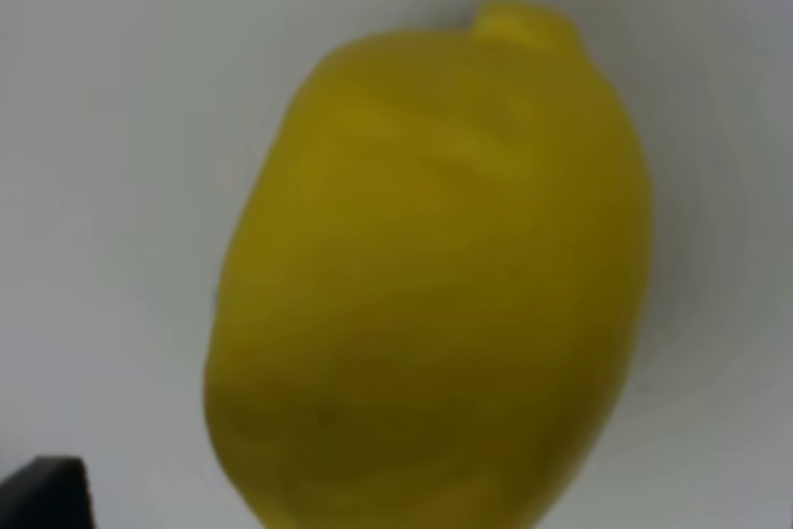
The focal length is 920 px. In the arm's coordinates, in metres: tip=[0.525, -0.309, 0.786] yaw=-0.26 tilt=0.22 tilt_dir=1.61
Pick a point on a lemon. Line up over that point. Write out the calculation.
Lemon: pixel (424, 304)
Where the gripper would land: (448, 499)
Error right in the picture ≈ -0.003 m
Error up in the picture ≈ 0.026 m
Picture right, in the arm's axes = (cos(yaw), sin(yaw)) = (cos(-0.26), sin(-0.26)) = (0.966, -0.257)
Picture up, in the arm's axes = (-sin(yaw), cos(yaw)) = (0.257, 0.966)
Move = error right * picture right + error up * picture up = -0.003 * (0.966, -0.257) + 0.026 * (0.257, 0.966) = (0.004, 0.026) m
Goal = tip + move = (0.525, -0.309) + (0.004, 0.026) = (0.529, -0.283) m
Length of the move = sqrt(0.004^2 + 0.026^2) = 0.026 m
Lined up already (within 0.02 m)? 0.026 >= 0.02, so no
